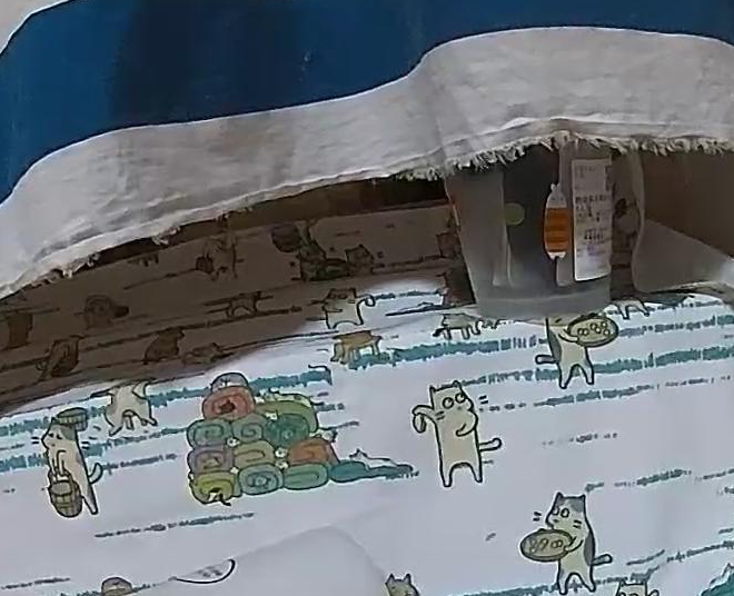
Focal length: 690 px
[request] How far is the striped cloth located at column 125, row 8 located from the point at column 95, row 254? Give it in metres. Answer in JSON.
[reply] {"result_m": 0.106}
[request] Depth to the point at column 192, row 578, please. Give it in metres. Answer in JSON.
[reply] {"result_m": 0.255}
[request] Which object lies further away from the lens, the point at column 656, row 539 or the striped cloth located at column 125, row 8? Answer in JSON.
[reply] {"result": "point at column 656, row 539"}
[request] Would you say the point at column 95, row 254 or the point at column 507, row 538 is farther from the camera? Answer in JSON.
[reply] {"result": "point at column 507, row 538"}
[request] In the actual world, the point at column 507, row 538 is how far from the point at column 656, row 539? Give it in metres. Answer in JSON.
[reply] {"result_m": 0.081}
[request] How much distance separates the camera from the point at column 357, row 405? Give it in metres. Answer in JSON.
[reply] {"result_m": 0.327}
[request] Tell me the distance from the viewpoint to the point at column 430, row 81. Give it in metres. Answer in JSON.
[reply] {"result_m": 0.298}
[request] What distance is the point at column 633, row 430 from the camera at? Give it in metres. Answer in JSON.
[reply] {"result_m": 0.327}
